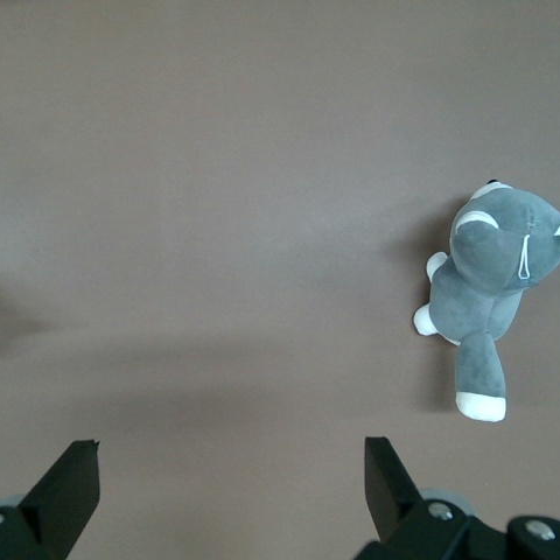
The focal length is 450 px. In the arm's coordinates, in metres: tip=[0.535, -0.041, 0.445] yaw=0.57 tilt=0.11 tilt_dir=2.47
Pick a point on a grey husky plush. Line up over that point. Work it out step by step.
Grey husky plush: at (509, 238)
Spot straight below the gripper: (263, 322)
Offset right in the picture ≈ 0.258 m
Offset up in the picture ≈ 0.098 m
Picture right, in the arm's axes = (cos(yaw), sin(yaw)) = (cos(0.57), sin(0.57)) = (0.842, 0.540)
Picture up, in the arm's axes = (-sin(yaw), cos(yaw)) = (-0.540, 0.842)
Move = offset right · picture right + offset up · picture up = 0.258 · (0.842, 0.540) + 0.098 · (-0.540, 0.842) = (0.164, 0.222) m
Target = tip + move = (0.535, -0.041) + (0.164, 0.222) = (0.699, 0.181) m
Distance to move = √(0.164² + 0.222²) = 0.276 m
Already lined up (within 0.02 m)? 0.276 ≥ 0.02, so no
